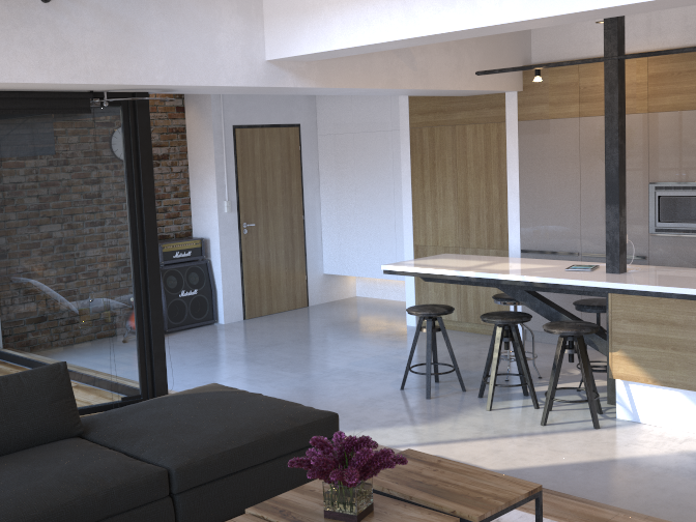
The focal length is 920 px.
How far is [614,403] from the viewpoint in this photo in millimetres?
6365

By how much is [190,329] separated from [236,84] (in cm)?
435

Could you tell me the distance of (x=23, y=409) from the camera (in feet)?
13.2

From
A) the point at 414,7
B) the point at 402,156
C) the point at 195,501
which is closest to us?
the point at 195,501

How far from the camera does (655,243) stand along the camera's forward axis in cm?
752

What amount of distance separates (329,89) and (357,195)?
3836mm

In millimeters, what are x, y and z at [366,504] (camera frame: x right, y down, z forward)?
(61, 846, 3200)

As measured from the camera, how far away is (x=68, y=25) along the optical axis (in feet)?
16.2

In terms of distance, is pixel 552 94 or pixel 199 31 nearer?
pixel 199 31

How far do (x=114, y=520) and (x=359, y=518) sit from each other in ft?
3.51

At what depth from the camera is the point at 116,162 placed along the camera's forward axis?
19.3 ft

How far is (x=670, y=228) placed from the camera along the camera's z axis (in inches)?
292

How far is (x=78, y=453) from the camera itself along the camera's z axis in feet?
12.8

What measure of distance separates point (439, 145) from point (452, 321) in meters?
1.72

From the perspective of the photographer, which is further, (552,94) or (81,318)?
(552,94)

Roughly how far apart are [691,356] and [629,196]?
2320 mm

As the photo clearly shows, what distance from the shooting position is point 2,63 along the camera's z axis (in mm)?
4667

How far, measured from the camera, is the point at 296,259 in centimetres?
1059

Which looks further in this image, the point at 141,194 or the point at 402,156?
the point at 402,156

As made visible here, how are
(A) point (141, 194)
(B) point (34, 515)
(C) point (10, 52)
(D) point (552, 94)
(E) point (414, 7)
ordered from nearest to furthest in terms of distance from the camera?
(B) point (34, 515)
(C) point (10, 52)
(E) point (414, 7)
(A) point (141, 194)
(D) point (552, 94)

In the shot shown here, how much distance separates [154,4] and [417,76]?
2.45 metres

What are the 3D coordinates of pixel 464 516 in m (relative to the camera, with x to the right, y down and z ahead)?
(0.40, 0.88, 3.21)

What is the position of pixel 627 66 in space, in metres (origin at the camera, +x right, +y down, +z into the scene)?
(2.24, -1.56, 7.50)
